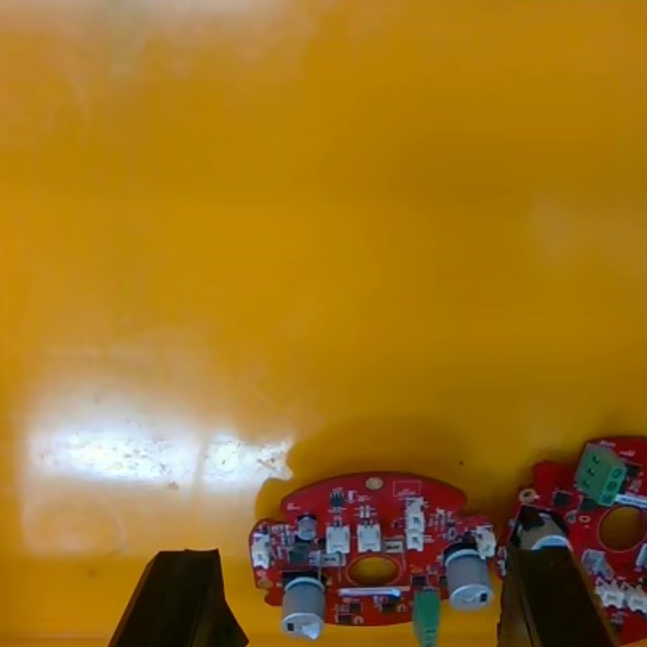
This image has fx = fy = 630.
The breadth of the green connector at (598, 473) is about 1.6 cm.
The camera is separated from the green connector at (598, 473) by 22.0 cm.
